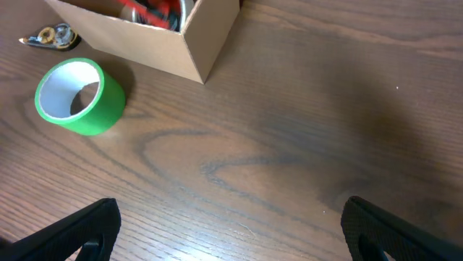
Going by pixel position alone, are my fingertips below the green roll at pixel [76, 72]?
Yes.
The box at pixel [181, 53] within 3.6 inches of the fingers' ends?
No.
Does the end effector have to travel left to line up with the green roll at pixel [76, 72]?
Yes.
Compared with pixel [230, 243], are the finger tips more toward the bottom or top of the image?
The finger tips are closer to the top edge than pixel [230, 243].
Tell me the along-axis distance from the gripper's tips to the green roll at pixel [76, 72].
Estimated 9.4 inches.
